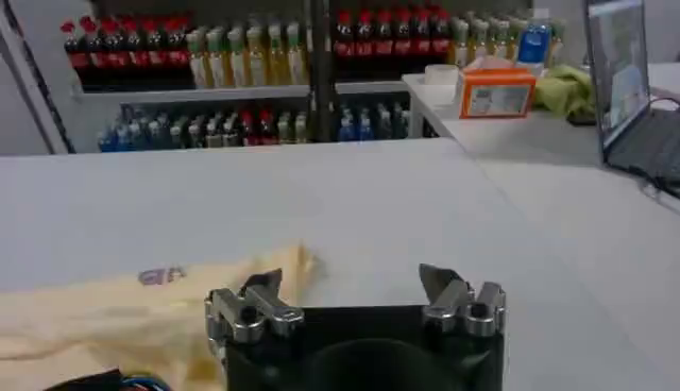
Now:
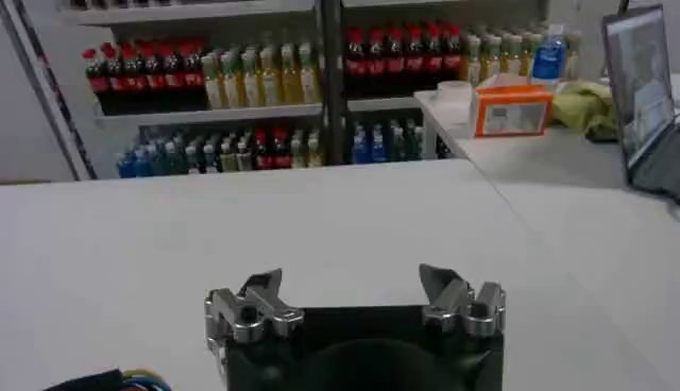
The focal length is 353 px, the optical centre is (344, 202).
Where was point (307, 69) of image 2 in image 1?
[295, 50]
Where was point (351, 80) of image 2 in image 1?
[339, 62]
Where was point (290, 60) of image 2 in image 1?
[278, 40]
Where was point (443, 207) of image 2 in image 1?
[428, 182]
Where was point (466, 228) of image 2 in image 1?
[450, 202]
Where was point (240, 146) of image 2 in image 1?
[226, 126]
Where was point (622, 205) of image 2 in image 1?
[597, 182]
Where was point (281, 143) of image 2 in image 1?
[268, 125]
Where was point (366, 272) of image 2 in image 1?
[352, 241]
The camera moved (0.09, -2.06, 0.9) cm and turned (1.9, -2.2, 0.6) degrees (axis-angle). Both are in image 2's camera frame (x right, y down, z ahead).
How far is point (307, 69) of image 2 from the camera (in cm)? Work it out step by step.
Same point in image 1: (295, 50)
Lens distortion: small
Corrected for the turn = (295, 50) rotated by (-1.9, 2.2, -0.6) degrees = (308, 65)
Disparity in y = 65 - 69 = -4 px, too small to triangulate
Depth by eye ≈ 129.9 cm
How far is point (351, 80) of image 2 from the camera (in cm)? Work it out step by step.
Same point in image 1: (339, 62)
Lens distortion: small
Corrected for the turn = (339, 62) rotated by (-1.9, 2.2, -0.6) degrees = (351, 75)
Disparity in y = 75 - 80 = -5 px, too small to triangulate
Depth by eye ≈ 131.8 cm
